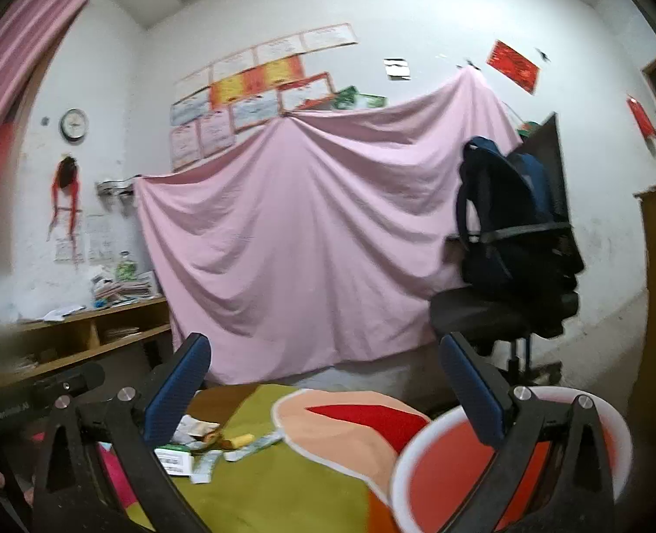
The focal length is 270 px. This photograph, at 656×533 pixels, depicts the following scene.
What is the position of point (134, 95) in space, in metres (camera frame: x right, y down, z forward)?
(-1.430, -1.261, 1.276)

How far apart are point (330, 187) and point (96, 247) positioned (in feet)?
4.13

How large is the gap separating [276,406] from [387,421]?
15.6 cm

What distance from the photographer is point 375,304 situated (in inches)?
42.26

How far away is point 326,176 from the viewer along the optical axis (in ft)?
3.58

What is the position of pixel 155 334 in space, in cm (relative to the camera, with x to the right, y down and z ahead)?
(-76.2, 30.9, 98.2)

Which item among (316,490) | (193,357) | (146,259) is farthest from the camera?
(146,259)

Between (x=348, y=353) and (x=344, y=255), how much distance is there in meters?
0.42

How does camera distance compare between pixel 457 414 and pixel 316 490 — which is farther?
pixel 457 414

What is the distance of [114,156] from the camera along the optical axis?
1.18 m

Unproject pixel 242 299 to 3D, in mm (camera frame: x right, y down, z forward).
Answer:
(-370, 144, 1112)

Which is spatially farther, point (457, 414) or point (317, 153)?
point (317, 153)

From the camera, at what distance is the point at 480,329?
526mm

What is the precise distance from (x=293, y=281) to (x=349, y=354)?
393 millimetres

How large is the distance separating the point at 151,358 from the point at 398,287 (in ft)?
4.55

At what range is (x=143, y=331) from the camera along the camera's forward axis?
103.0cm

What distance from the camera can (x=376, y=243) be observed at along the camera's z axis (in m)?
1.06

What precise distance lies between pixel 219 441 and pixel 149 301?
3.068ft

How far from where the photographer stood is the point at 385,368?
1.10 meters

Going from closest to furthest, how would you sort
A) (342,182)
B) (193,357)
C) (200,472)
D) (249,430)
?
1. (193,357)
2. (200,472)
3. (249,430)
4. (342,182)

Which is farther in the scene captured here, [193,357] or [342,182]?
[342,182]

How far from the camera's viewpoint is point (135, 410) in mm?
54

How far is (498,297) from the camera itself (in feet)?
1.97
